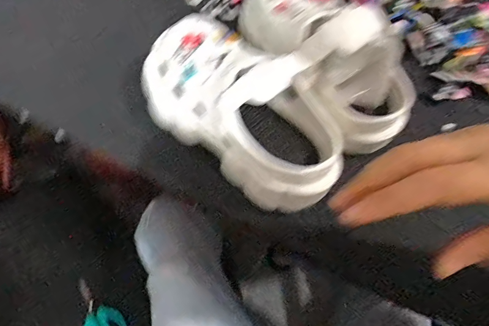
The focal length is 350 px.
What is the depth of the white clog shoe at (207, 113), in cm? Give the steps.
Edge pixels: (161, 34), (338, 179)
Real span across the view ≈ 24.6 cm
Span in the image = sqrt((338 - 161)^2 + (179 - 34)^2) = 229 px
Distance from the camera = focal length * real span / span in the image = 350 * 24.6 / 229 = 37.6 cm
